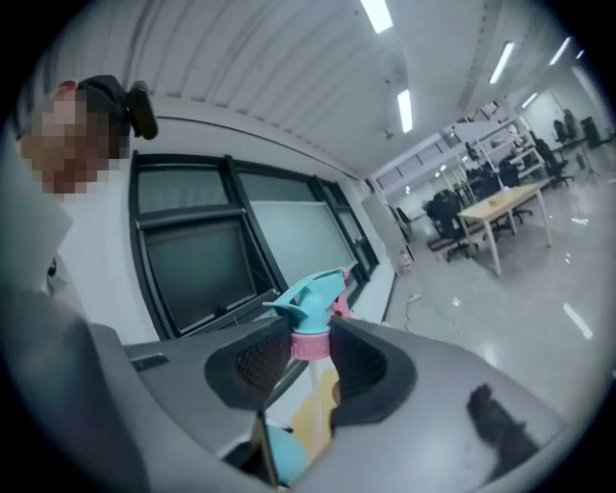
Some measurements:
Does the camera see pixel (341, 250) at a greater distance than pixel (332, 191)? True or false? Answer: false
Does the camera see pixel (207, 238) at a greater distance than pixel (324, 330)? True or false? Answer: true
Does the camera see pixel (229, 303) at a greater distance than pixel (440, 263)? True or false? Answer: false
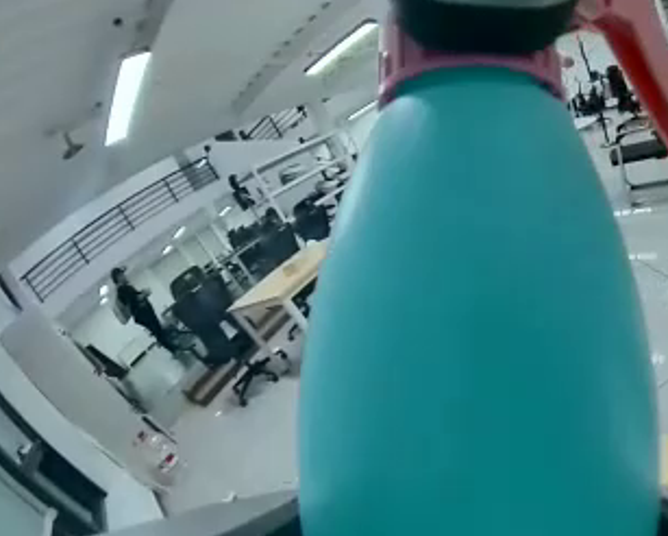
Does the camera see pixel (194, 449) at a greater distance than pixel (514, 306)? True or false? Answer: true
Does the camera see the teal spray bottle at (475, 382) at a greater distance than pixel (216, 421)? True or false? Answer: false
